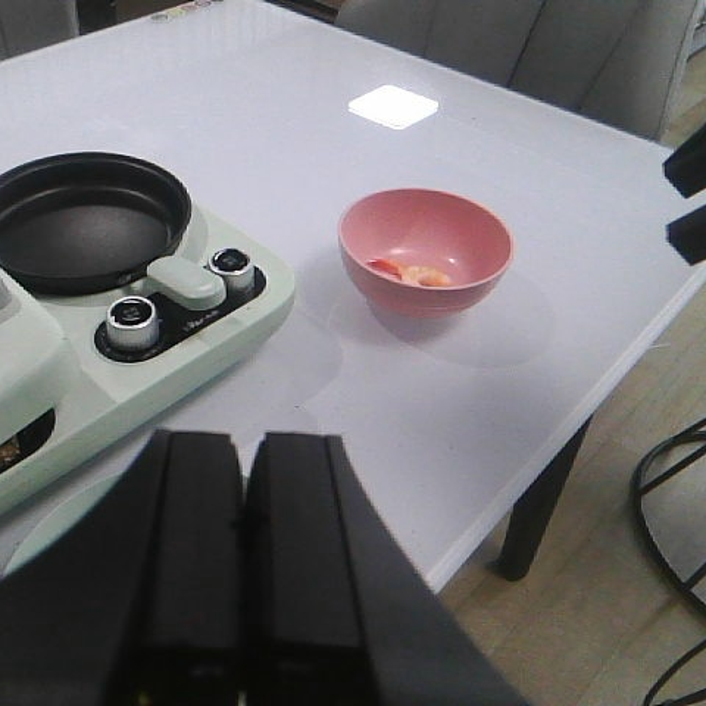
Prompt: The pink bowl width? Roughly is fine.
Response: Around 13 centimetres.

Prompt: Using depth, how far is the round black pan at (75,224) from the pink bowl at (405,227)? Roughly is fine.
Response: Around 28 centimetres.

Prompt: Find the distance between the round black pan and the camera. Roughly is fine.
Response: Around 58 centimetres.

